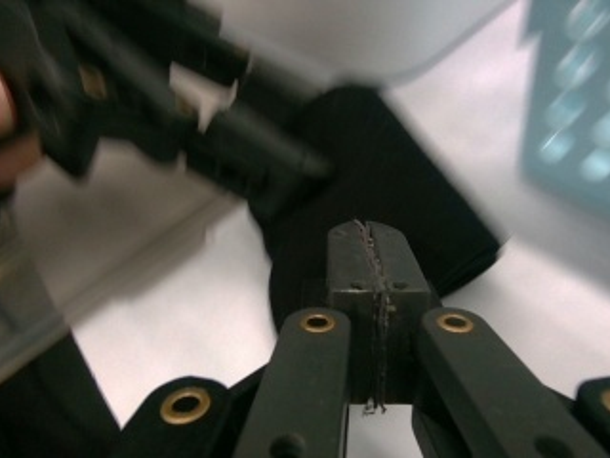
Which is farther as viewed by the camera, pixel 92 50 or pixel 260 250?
pixel 260 250

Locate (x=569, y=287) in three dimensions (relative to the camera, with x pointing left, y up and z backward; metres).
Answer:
(-0.085, -0.019, -0.129)

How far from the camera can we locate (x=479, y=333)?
0.194 ft

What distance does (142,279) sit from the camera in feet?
0.567

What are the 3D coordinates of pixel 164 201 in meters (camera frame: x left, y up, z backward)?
(0.065, 0.013, -0.198)

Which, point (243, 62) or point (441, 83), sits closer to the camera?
point (243, 62)

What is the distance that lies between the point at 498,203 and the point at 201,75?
0.127m

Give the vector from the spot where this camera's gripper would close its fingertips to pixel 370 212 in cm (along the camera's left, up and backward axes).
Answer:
(-0.3, 1.1, -0.1)

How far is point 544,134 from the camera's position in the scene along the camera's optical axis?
5.40 inches

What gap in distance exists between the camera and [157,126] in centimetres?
11.2

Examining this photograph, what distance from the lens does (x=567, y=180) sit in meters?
0.142

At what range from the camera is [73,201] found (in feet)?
0.703

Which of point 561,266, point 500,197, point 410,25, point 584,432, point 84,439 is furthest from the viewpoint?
point 84,439

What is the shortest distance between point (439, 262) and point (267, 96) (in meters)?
0.096

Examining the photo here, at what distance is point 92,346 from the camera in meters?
0.160

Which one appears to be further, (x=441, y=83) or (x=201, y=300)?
(x=441, y=83)

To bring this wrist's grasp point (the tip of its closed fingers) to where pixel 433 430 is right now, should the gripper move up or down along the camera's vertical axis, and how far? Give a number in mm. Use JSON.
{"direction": "down", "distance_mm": 26}

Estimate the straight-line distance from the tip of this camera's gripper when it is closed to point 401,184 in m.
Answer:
0.023

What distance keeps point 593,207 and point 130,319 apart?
0.576 feet

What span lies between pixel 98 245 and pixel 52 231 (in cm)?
3.1

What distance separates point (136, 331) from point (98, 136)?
83mm

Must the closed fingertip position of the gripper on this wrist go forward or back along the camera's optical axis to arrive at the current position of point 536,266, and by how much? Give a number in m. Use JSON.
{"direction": "forward", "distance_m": 0.024}

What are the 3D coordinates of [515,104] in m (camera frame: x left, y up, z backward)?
(-0.098, 0.058, -0.186)

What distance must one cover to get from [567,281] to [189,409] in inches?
4.98

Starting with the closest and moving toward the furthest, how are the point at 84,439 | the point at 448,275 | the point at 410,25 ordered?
the point at 448,275
the point at 410,25
the point at 84,439

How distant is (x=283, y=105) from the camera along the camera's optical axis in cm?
15.9

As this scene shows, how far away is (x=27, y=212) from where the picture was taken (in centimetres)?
21.7
